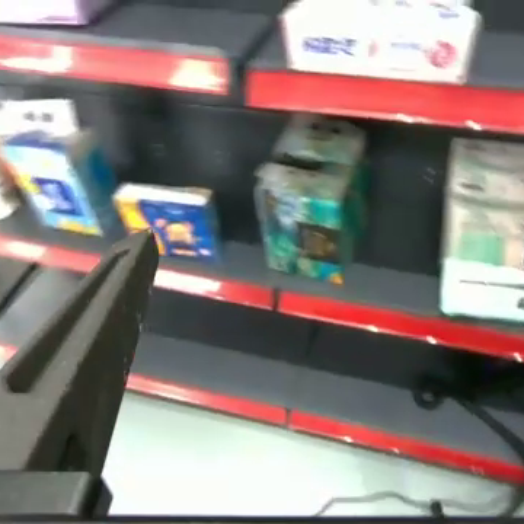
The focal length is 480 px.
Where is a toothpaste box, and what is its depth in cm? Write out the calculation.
Location: (166, 210)
Endpoints: (122, 219), (217, 225)
Span in the image = sqrt((217 - 122)**2 + (225 - 219)**2) = 95 px
True span ~ 16.3 cm
Distance = focal length * true span / span in the image = 480 * 16.3 / 95 = 82.4 cm
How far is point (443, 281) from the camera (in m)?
0.770
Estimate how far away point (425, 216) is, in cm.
89.6
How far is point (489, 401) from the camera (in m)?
1.038
